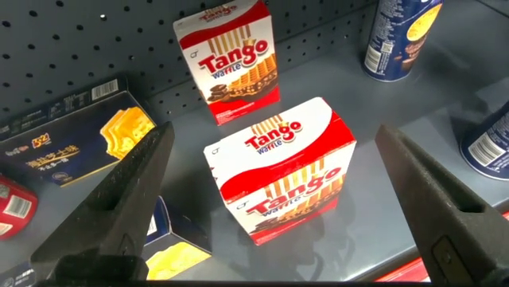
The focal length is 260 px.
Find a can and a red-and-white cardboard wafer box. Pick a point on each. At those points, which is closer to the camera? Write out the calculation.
Can: pixel (406, 17), depth ≈ 29.0 cm
Red-and-white cardboard wafer box: pixel (278, 163), depth ≈ 17.4 cm
Depths: 17.4 < 29.0
Closer: red-and-white cardboard wafer box
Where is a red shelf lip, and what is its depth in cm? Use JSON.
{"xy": [410, 273], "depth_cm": 25.3}
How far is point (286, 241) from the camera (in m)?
0.282
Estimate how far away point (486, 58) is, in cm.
36.3
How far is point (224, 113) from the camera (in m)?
0.361
